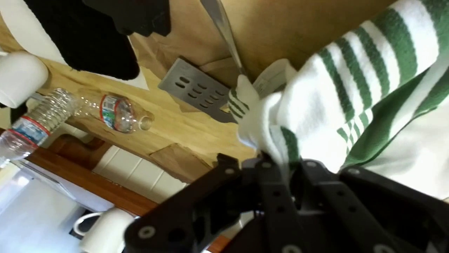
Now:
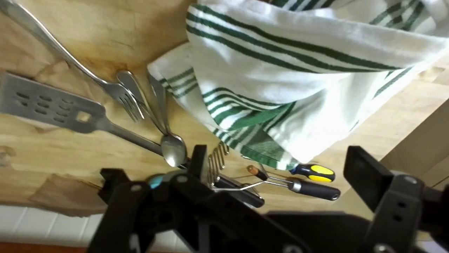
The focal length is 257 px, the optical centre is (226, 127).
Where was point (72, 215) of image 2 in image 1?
[174, 177]
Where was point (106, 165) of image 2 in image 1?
[224, 152]
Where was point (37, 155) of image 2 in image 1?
[169, 125]
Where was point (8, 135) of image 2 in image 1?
[155, 104]
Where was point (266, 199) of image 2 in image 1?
hidden
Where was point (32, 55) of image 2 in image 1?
[207, 46]
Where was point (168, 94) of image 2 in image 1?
hidden
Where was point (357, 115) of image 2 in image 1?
out of view
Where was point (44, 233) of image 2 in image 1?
[152, 186]
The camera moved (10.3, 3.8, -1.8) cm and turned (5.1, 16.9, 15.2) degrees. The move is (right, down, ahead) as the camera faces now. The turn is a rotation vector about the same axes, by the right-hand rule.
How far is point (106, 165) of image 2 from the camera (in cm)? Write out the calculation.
In image 1: (224, 152)
Lens distortion: small
Corrected for the turn = (224, 152) rotated by (-5.1, -16.9, -15.2) degrees = (156, 187)
Parallax in x = 156 - 106 = 50 px
Pixels from centre = 156 - 226 = -70 px
Depth = (focal length × move right - pixels from centre × move ahead) / parallax = (257 × 10.3 - (-70) × (-1.8)) / 50 = (2647.1 - 126) / 50 = 2521.1 / 50 = 50.4 cm
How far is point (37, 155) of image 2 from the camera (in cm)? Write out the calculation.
In image 1: (169, 125)
Lens distortion: small
Corrected for the turn = (169, 125) rotated by (-5.1, -16.9, -15.2) degrees = (86, 177)
Parallax in x = 86 - 37 = 49 px
Pixels from centre = 86 - 226 = -140 px
Depth = (focal length × move right - pixels from centre × move ahead) / parallax = (257 × 10.3 - (-140) × (-1.8)) / 49 = (2647.1 - 252) / 49 = 2395.1 / 49 = 48.9 cm
